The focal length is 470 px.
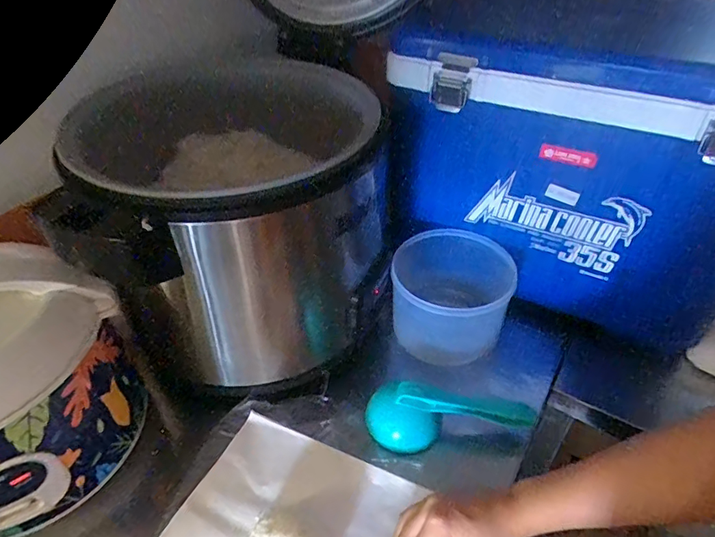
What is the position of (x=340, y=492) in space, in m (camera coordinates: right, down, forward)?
(-0.019, 0.247, 0.523)

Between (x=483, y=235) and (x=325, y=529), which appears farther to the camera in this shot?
(x=483, y=235)

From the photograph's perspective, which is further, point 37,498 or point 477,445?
point 477,445

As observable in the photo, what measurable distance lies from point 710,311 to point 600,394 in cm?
18.2

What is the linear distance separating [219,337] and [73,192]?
0.23m

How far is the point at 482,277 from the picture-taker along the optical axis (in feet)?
2.32

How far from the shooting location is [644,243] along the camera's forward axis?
577 millimetres

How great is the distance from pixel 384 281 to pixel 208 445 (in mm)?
300

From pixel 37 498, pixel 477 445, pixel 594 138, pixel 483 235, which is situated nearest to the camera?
pixel 37 498

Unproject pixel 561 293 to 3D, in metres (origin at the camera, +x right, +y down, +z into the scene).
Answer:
(0.288, 0.035, 0.667)

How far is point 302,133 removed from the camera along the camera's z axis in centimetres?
69.6

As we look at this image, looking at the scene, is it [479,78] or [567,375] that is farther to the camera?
[567,375]

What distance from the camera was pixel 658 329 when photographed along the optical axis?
0.64 metres

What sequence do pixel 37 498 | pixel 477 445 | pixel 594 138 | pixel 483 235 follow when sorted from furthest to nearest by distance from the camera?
pixel 483 235, pixel 477 445, pixel 594 138, pixel 37 498

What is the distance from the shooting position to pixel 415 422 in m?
0.57

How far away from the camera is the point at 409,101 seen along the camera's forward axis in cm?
60.5

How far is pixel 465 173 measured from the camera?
63.9cm

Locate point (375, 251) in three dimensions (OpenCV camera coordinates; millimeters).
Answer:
(24, -22, 612)

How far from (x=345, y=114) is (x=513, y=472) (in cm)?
50.6

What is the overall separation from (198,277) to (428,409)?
312 mm

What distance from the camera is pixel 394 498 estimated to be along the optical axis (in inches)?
20.31

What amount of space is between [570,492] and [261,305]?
39.3 centimetres

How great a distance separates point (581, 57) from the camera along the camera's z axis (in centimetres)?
48.2
